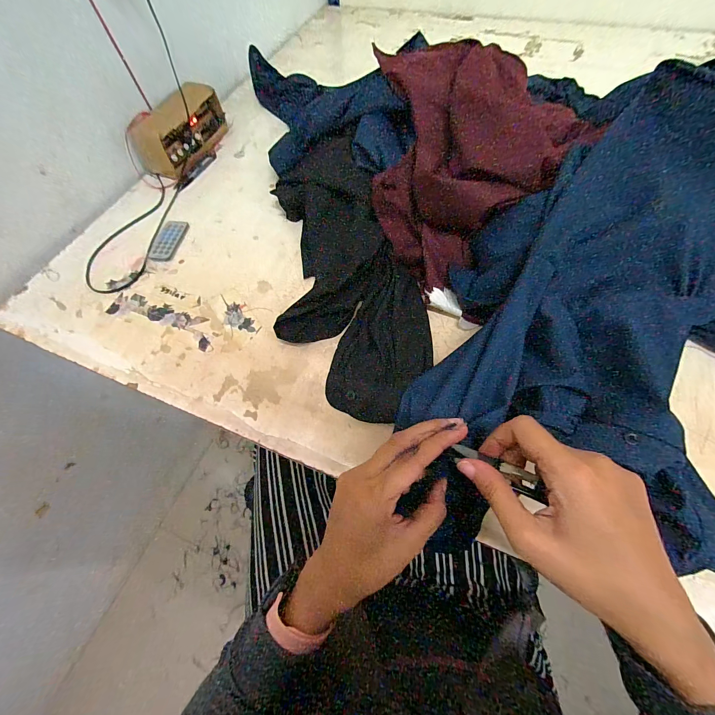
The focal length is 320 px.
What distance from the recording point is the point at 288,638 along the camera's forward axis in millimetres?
244

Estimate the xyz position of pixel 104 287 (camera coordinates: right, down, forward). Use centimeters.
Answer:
(-39.2, -10.8, 49.9)

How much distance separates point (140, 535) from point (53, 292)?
797 millimetres

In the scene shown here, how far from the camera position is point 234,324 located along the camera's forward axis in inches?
18.28

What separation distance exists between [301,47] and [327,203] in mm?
667

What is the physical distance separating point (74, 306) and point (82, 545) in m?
0.715

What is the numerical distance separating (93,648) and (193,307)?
109.7 cm

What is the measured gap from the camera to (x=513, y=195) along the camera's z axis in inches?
15.84

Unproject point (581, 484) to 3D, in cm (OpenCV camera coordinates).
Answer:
(12.9, 7.3, 18.6)

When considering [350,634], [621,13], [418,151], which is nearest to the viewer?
[350,634]

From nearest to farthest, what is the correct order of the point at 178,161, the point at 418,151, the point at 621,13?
the point at 418,151 < the point at 178,161 < the point at 621,13

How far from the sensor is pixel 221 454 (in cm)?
111.4

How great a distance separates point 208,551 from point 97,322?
82.8 cm

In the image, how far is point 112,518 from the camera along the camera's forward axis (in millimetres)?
883

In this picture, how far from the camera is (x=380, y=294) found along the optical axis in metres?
0.439

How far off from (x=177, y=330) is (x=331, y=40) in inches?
35.71

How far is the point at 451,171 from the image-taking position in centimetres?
43.5

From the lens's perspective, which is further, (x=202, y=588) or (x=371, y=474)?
(x=202, y=588)

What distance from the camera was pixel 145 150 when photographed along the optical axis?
0.596 meters

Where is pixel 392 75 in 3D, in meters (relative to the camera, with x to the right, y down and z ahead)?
(0.051, -0.411, 0.471)

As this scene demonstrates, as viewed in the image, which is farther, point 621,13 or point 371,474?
point 621,13

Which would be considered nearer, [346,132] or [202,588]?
[346,132]

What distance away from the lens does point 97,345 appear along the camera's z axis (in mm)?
461
